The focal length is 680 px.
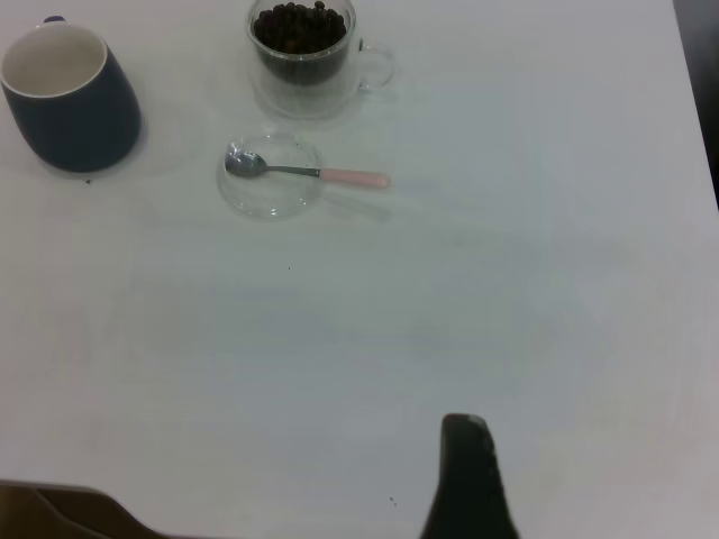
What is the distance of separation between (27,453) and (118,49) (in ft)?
1.204

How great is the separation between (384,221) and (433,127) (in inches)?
4.15

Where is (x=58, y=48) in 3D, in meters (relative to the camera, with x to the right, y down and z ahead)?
(-0.226, -0.175, 0.530)

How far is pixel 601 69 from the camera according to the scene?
620 mm

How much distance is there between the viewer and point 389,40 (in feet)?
2.087

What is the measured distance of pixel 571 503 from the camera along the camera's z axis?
440 millimetres

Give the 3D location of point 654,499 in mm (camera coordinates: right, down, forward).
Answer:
(192, 143, 442)

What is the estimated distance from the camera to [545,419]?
18.37 inches

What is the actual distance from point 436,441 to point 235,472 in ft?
0.440

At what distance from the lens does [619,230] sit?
0.538 metres

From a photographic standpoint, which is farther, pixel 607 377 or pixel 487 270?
pixel 487 270

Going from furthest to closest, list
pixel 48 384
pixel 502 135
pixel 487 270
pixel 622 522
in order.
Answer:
1. pixel 502 135
2. pixel 487 270
3. pixel 48 384
4. pixel 622 522

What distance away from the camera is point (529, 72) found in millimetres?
617

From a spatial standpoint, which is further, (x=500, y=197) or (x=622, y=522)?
(x=500, y=197)

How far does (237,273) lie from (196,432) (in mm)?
123

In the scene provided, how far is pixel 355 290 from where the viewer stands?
51.3 centimetres

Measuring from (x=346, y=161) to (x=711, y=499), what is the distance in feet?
1.182

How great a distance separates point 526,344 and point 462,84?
251mm

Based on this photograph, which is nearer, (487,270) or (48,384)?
(48,384)

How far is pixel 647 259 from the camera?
0.526 m

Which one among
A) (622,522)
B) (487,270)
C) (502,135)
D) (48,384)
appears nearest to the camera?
(622,522)

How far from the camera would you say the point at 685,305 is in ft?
1.665

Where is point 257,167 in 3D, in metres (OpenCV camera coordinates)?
(-0.079, -0.089, 0.564)
